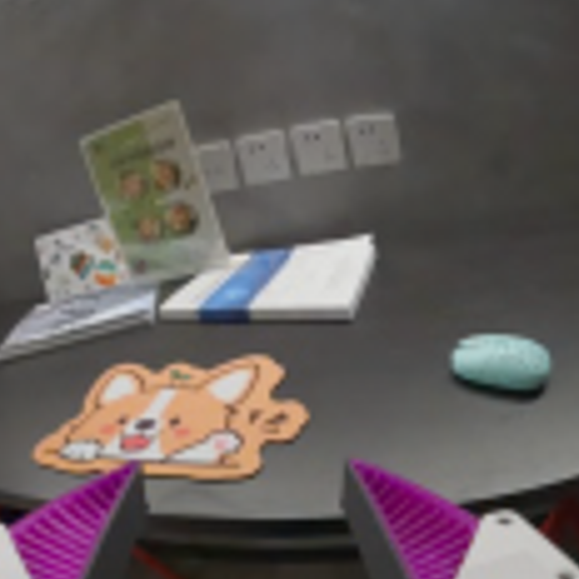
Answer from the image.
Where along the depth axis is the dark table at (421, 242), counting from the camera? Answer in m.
0.769 meters
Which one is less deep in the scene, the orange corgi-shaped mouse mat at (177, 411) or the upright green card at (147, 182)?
The orange corgi-shaped mouse mat
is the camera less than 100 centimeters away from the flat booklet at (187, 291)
Yep
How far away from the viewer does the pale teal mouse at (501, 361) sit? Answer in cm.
36.4 centimeters
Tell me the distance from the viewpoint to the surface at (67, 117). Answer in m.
0.772 meters
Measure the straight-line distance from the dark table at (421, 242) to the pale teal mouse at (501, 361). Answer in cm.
43.4 centimeters
